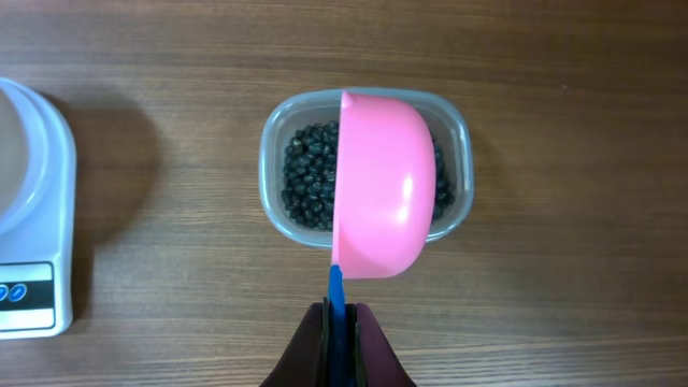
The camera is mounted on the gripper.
Does the extended centerline of the gripper come within 1.8 centimetres of the pink scoop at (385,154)? Return a boolean.

false

How far are the pincers' tips from the bowl at (312,108)?

Estimated at 20.5 centimetres.

Need the left-right offset of the scale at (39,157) wrt the fingertips.

24.2 centimetres left, more or less.

Does the TCP fall short of the scale after 30 centimetres along its heading? Return a boolean.

false

how far ahead of the gripper tips is the pink scoop along its axis

Approximately 3.1 centimetres.

